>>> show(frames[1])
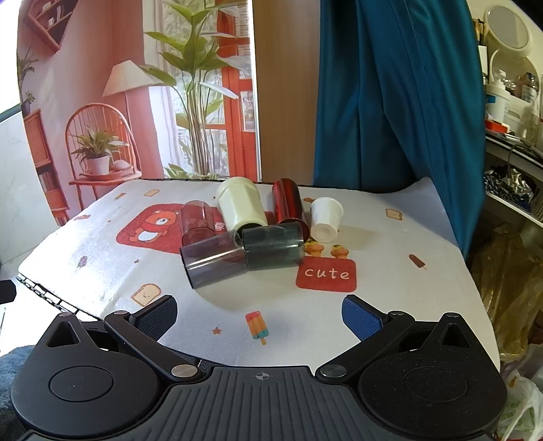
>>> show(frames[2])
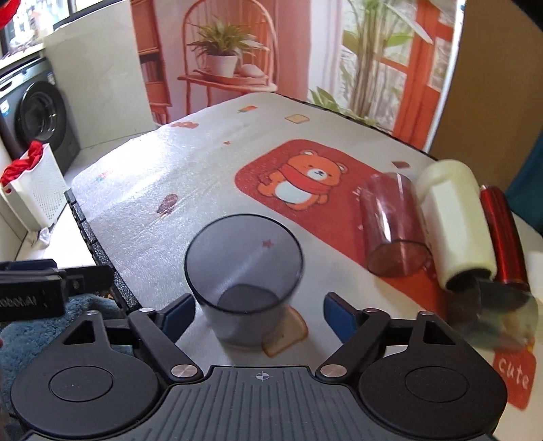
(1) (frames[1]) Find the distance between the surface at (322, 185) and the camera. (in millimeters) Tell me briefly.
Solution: Maybe 660mm.
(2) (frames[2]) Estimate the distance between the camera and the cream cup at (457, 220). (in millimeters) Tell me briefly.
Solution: 198mm from the camera.
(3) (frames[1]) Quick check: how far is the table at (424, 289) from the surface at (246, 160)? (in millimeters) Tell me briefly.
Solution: Around 722mm, point to point.
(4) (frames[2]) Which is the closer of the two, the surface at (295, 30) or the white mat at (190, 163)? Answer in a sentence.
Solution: That's the white mat at (190, 163).
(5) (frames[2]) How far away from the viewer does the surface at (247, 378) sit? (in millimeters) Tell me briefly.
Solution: Approximately 55mm.
